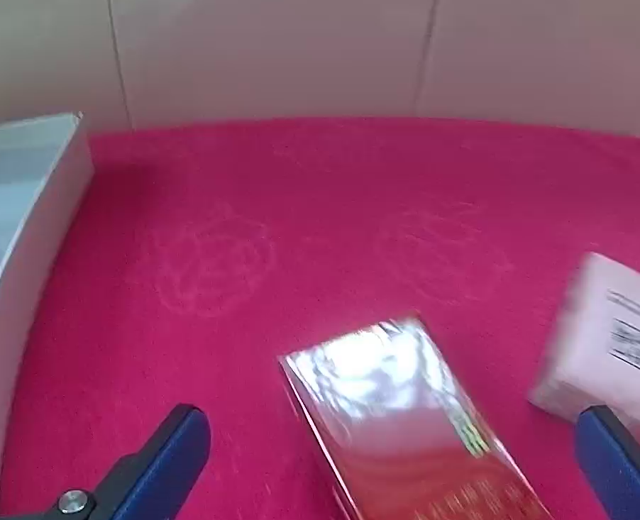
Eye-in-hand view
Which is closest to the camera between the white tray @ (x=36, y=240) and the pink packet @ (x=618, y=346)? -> the pink packet
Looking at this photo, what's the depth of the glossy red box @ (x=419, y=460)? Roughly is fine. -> about 12 centimeters
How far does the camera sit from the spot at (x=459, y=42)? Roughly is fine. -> about 25 centimeters
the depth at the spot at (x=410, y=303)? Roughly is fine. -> about 18 centimeters
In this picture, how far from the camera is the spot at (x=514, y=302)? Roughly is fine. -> about 18 centimeters
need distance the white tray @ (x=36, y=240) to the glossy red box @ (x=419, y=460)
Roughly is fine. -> about 19 centimeters
